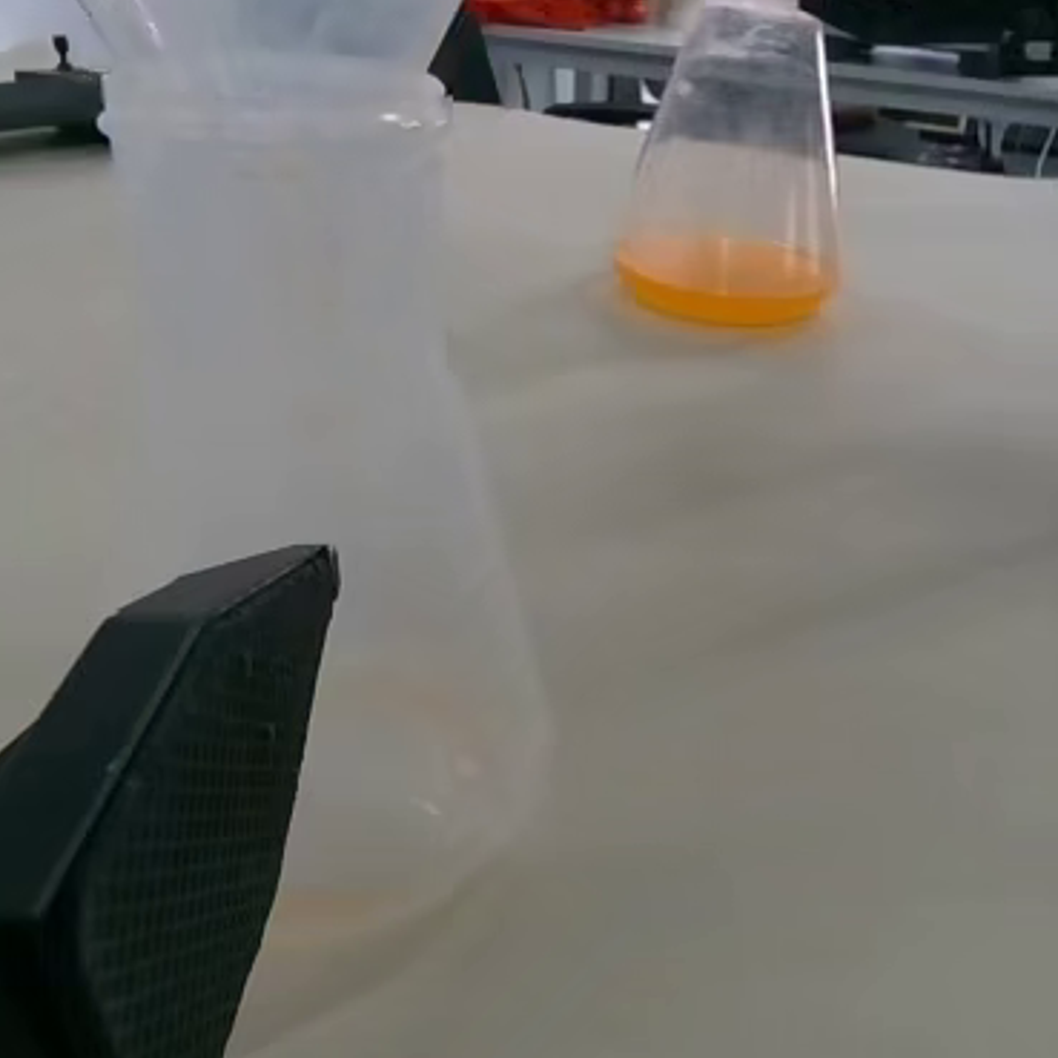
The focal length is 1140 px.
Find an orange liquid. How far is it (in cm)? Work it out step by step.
Location: (755, 285)
Edge pixels: (620, 282), (835, 282)
Apparent size = 835 - 620 = 215 px
Actual size ≈ 8.9 cm
Depth = focal length × actual size / apparent size = 1140 × 8.9 / 215 = 47.2 cm
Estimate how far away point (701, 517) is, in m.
0.32
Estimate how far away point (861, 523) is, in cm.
32.7
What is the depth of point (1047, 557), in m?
0.32
